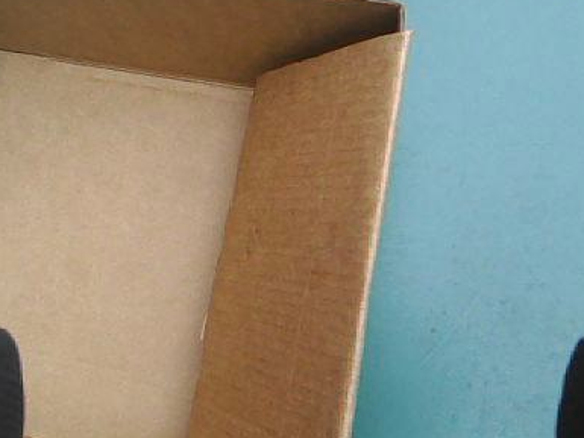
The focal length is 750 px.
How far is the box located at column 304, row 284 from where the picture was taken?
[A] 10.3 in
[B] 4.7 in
A
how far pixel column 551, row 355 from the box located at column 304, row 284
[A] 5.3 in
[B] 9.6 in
A
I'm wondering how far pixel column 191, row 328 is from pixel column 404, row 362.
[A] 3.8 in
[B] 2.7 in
A
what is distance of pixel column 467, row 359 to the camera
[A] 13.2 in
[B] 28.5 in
A
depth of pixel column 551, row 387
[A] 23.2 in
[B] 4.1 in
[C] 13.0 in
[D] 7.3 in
C
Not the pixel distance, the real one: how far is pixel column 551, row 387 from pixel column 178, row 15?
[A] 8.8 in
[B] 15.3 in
A
